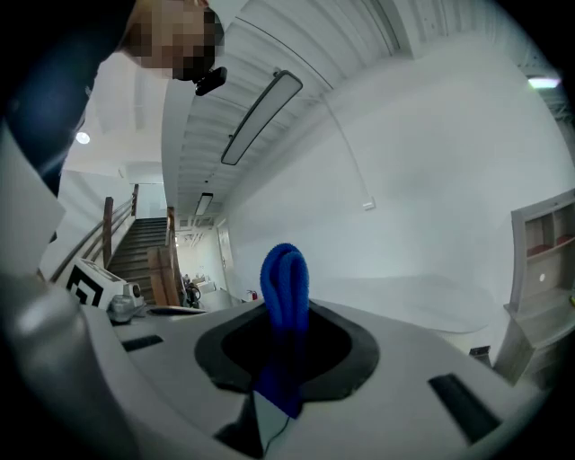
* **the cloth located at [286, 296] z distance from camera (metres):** 0.09
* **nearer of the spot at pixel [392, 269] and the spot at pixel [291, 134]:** spot at pixel [392, 269]
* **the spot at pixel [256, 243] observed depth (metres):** 2.15
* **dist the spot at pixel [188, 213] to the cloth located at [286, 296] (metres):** 4.10
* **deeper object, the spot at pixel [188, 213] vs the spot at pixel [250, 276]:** spot at pixel [188, 213]
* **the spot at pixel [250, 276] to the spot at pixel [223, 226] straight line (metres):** 1.66
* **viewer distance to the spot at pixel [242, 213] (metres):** 2.45
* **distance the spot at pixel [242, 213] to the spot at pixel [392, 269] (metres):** 2.38
